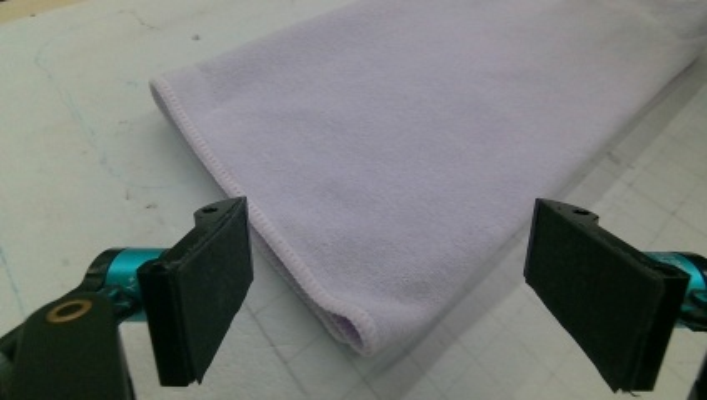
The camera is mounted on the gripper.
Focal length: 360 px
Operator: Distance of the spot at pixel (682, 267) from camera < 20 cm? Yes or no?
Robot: Yes
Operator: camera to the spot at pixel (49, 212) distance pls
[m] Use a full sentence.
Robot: Along the camera's viewing axis, the spot at pixel (49, 212) is 0.172 m out.
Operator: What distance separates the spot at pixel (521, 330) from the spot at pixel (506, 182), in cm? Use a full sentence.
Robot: As the crow flies, the spot at pixel (521, 330) to the spot at pixel (506, 182) is 7.1 cm.
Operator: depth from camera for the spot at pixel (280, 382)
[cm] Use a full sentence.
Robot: Measured from the camera, the spot at pixel (280, 382) is 13.6 cm away.
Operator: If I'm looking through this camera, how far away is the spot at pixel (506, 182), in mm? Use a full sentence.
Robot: Seen from the camera, the spot at pixel (506, 182) lies at a depth of 181 mm.
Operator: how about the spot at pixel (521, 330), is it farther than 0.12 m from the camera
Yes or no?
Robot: Yes
